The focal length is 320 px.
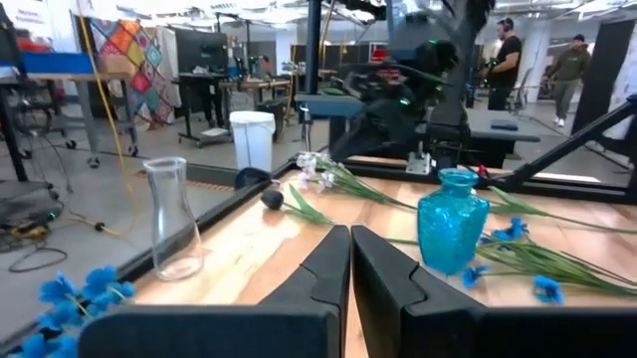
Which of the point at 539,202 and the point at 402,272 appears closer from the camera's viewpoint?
the point at 402,272

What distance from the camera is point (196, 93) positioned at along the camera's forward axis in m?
4.700

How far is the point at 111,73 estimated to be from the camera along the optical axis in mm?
3590

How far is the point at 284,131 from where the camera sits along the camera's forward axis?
470.6 centimetres

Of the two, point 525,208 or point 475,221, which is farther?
point 525,208

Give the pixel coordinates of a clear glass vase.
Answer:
[175, 219]

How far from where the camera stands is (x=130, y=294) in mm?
333

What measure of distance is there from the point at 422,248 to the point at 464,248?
50 mm

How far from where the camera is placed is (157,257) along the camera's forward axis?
38.9 cm

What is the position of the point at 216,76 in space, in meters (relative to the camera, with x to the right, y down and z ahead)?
(-1.403, -1.421, 4.299)

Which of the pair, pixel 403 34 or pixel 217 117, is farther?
pixel 217 117

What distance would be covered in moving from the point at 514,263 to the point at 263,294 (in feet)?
1.063

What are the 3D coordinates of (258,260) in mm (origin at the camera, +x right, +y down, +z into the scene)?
(-86, 106, 439)

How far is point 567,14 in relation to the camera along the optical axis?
4235 millimetres

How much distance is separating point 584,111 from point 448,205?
5512 mm

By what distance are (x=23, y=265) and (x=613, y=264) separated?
252.9 cm

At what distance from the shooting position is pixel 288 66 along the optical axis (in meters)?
5.221

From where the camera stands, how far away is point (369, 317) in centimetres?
8.1
